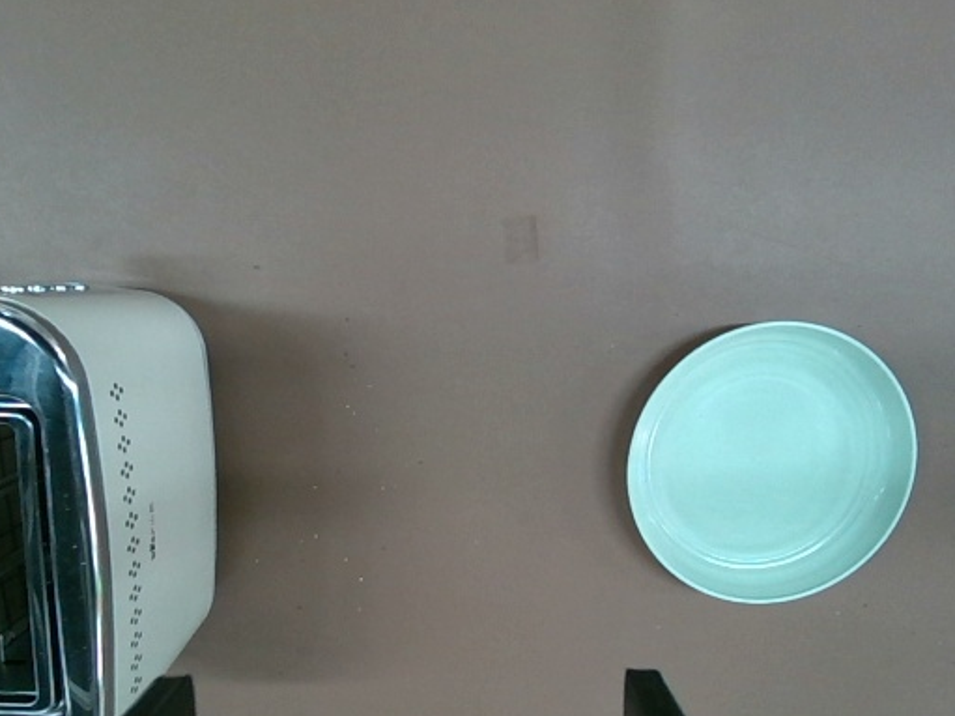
Question: A puck slides from the toaster horizontally toward the right border of the image. Will it go over the image's central vertical line?
Answer: Yes

Question: From the camera's view, which way, left or right, would the toaster need to slide to meet the gripper?
Answer: Right

